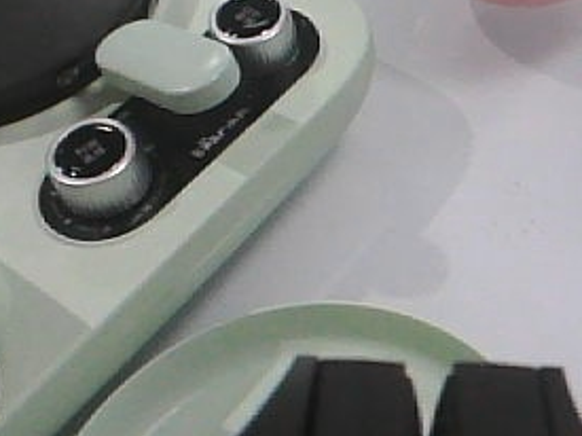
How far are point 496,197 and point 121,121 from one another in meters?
0.159

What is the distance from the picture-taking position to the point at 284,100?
16.39 inches

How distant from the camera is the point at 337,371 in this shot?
10.9cm

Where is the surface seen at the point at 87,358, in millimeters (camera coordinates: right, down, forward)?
(-69, 49, 374)

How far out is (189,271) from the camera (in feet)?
1.304

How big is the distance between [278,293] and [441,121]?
4.44 inches

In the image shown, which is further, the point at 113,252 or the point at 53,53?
the point at 53,53

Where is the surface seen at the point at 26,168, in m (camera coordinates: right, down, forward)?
(-0.100, -0.019, 0.418)

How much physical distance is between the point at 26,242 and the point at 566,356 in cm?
20.6

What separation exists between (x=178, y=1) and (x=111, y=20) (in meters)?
0.038

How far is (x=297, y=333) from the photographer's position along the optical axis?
0.406m

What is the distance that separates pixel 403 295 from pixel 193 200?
9.5 cm

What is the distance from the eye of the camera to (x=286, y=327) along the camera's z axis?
405mm

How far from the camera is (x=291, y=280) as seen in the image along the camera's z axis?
0.438 meters

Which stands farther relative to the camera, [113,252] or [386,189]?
[386,189]

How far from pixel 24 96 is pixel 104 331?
10.9cm

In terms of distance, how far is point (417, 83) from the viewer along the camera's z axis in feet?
1.610

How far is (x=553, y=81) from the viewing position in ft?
1.565

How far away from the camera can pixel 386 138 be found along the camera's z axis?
1.556 feet

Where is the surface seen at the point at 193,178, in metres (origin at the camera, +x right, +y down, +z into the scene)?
(-0.036, -0.015, 0.400)
